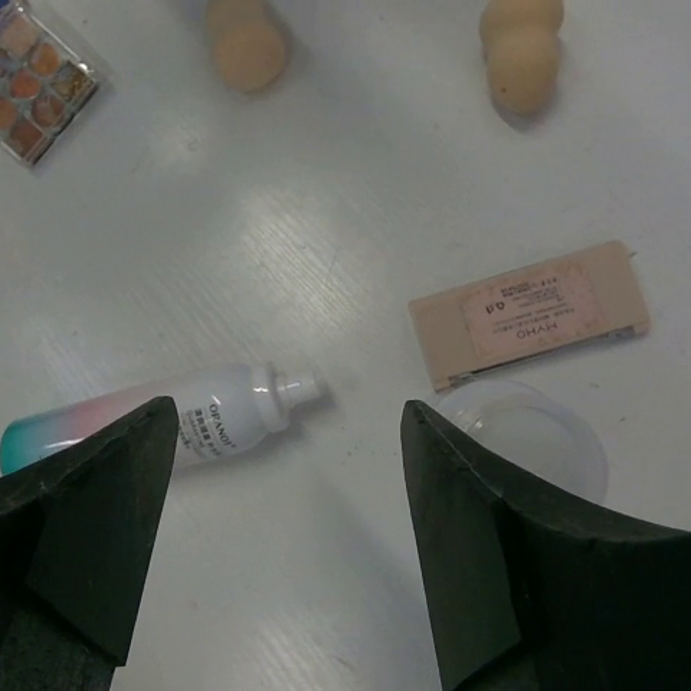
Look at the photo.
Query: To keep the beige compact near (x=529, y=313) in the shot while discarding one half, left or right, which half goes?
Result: left
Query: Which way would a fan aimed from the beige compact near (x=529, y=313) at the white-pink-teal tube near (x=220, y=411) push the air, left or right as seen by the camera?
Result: left
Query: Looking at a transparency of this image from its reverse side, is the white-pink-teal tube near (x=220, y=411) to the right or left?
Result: right
